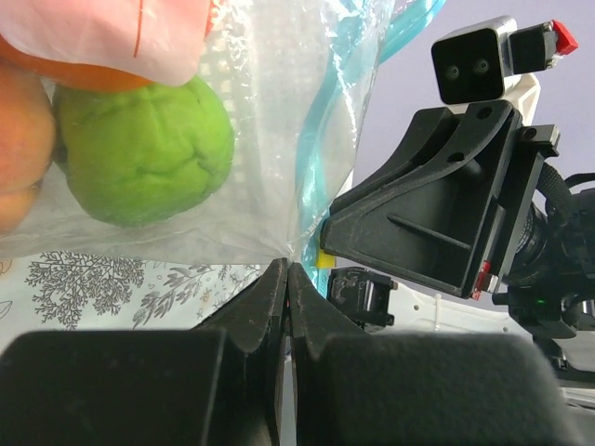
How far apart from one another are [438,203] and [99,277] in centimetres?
20.9

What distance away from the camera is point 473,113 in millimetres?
187

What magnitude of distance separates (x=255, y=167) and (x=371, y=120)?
609 millimetres

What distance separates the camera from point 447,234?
18.4cm

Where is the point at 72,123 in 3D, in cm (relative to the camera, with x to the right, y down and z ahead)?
(-7.2, -3.4, 11.9)

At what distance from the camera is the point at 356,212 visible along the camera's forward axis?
0.152m

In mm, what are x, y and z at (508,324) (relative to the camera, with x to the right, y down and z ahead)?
(277, 125, 458)

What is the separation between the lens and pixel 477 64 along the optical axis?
0.698ft

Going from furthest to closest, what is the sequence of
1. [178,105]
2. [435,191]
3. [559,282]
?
[559,282] > [435,191] > [178,105]

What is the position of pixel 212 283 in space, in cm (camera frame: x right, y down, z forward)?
(-7.7, 5.7, 36.0)

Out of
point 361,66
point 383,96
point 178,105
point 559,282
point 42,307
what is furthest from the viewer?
point 383,96

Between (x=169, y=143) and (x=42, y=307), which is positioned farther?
(x=42, y=307)

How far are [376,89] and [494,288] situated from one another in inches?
23.29

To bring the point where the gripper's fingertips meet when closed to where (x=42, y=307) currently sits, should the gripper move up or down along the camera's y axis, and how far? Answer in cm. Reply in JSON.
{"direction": "down", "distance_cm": 2.7}

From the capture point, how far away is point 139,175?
12.9cm

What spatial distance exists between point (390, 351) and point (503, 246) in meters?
0.175

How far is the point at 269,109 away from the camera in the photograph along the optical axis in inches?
5.78

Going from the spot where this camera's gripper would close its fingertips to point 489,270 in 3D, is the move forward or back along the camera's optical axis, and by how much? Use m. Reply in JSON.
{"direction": "forward", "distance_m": 0.032}

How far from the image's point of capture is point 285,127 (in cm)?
14.8

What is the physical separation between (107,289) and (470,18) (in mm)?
697

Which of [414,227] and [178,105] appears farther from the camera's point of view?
[414,227]

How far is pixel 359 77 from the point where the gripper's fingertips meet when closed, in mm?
86

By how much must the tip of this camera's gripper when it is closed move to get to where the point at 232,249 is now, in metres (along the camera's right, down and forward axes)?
(-0.024, -0.008, 0.011)

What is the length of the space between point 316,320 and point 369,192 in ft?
0.324

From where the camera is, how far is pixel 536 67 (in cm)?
20.1

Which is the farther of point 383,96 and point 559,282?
point 383,96

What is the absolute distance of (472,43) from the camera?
0.208m
